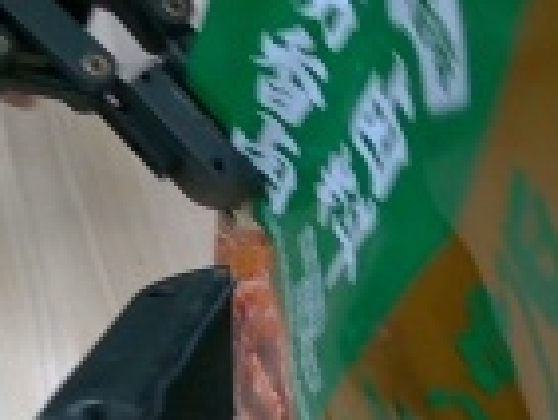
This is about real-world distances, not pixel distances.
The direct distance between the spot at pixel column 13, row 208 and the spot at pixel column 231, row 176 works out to 0.19 meters.
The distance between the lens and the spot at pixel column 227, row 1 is 0.19 meters.
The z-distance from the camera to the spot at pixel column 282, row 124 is 0.19 meters.
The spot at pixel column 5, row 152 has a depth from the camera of 0.38 meters.
